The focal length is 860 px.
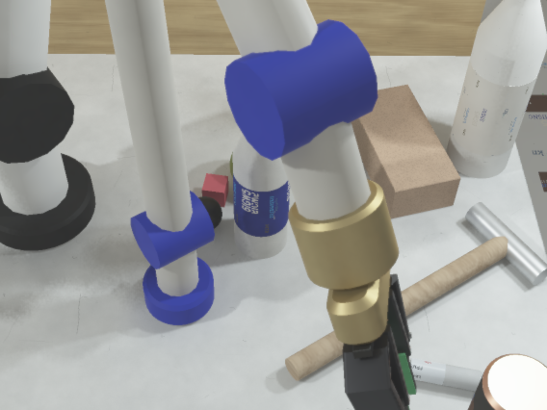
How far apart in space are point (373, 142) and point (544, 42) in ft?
0.723

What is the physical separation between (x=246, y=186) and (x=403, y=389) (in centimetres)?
38.4

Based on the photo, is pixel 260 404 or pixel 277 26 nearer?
pixel 277 26

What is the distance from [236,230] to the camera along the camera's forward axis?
3.099 feet

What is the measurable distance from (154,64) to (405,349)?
289mm

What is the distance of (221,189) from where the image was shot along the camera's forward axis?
986mm

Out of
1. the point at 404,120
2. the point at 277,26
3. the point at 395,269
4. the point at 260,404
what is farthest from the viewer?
the point at 404,120

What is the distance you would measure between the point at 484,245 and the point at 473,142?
0.429 ft

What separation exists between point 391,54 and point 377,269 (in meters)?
0.894

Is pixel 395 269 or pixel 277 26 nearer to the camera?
pixel 277 26

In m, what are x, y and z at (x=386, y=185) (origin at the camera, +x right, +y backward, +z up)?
(0.130, -0.982, 0.023)

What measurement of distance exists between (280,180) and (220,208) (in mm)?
123

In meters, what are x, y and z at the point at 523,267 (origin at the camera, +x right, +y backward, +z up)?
(0.273, -0.934, -0.068)

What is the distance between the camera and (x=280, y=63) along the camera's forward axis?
1.419 ft

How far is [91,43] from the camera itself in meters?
1.302

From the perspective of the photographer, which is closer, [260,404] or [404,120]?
[260,404]

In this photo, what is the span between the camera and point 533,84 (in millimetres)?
941

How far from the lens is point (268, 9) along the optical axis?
438 millimetres

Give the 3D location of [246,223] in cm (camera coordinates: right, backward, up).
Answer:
(-2.9, -91.5, -2.0)

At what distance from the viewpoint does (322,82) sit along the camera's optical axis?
0.435 meters

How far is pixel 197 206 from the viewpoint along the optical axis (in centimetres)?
81.4

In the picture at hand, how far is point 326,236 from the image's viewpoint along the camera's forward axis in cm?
47.3

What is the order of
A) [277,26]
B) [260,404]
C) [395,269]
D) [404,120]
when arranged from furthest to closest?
[404,120]
[395,269]
[260,404]
[277,26]
